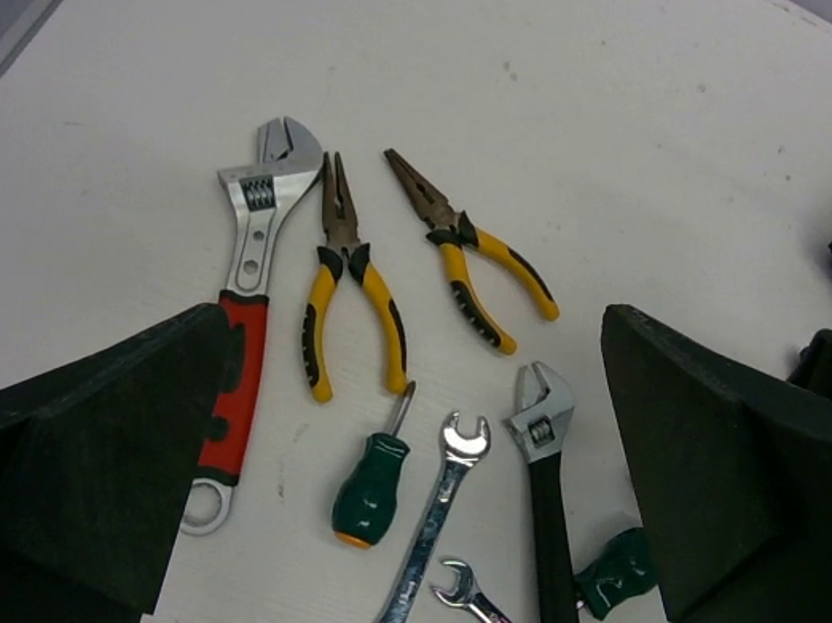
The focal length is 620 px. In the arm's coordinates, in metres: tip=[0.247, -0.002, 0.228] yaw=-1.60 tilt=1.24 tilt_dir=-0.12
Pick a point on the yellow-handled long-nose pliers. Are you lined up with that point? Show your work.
Yellow-handled long-nose pliers: pixel (340, 220)
Spot straight below the gripper: (326, 409)
Gap right in the picture ≈ 0.002 m
Gap up in the picture ≈ 0.118 m
Picture right, in the arm's axes = (cos(yaw), sin(yaw)) = (cos(-1.60), sin(-1.60)) = (-0.029, -1.000)
Picture up, in the arm's axes = (-sin(yaw), cos(yaw)) = (1.000, -0.029)
Move = gap right × picture right + gap up × picture up = 0.002 × (-0.029, -1.000) + 0.118 × (1.000, -0.029) = (0.118, -0.005) m
New position = tip + move = (0.247, -0.002) + (0.118, -0.005) = (0.365, -0.007) m
Length of the move = √(0.118² + (-0.005)²) = 0.118 m
Lined up (within 0.02 m)? 0.118 ≥ 0.02, so no
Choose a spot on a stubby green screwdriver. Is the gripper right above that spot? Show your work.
Stubby green screwdriver: pixel (367, 496)
Spot straight below the gripper: (326, 409)
Gap right in the picture ≈ 0.021 m
Gap up in the picture ≈ -0.048 m
Picture right, in the arm's axes = (cos(yaw), sin(yaw)) = (cos(-1.60), sin(-1.60)) = (-0.029, -1.000)
Picture up, in the arm's axes = (-sin(yaw), cos(yaw)) = (1.000, -0.029)
Move = gap right × picture right + gap up × picture up = 0.021 × (-0.029, -1.000) + (-0.048) × (1.000, -0.029) = (-0.049, -0.020) m
New position = tip + move = (0.247, -0.002) + (-0.049, -0.020) = (0.198, -0.022) m
Length of the move = √((-0.049)² + (-0.020)²) = 0.053 m
Lined up (within 0.02 m)? 0.053 ≥ 0.02, so no
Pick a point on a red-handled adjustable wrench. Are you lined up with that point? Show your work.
Red-handled adjustable wrench: pixel (265, 191)
Spot straight below the gripper: (326, 409)
Gap right in the picture ≈ -0.046 m
Gap up in the picture ≈ 0.131 m
Picture right, in the arm's axes = (cos(yaw), sin(yaw)) = (cos(-1.60), sin(-1.60)) = (-0.029, -1.000)
Picture up, in the arm's axes = (-sin(yaw), cos(yaw)) = (1.000, -0.029)
Move = gap right × picture right + gap up × picture up = -0.046 × (-0.029, -1.000) + 0.131 × (1.000, -0.029) = (0.132, 0.042) m
New position = tip + move = (0.247, -0.002) + (0.132, 0.042) = (0.379, 0.040) m
Length of the move = √(0.132² + 0.042²) = 0.139 m
Lined up (within 0.02 m)? 0.139 ≥ 0.02, so no
